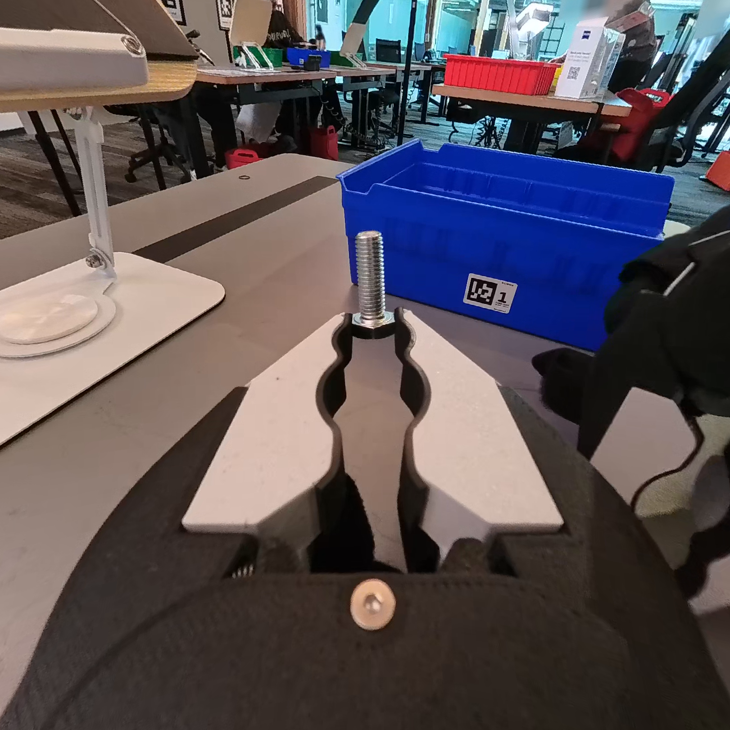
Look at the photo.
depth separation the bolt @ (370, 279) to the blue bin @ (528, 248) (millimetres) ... 137
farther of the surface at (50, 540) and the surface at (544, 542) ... surface at (50, 540)
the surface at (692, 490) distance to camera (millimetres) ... 209
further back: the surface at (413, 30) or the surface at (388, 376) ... surface at (413, 30)
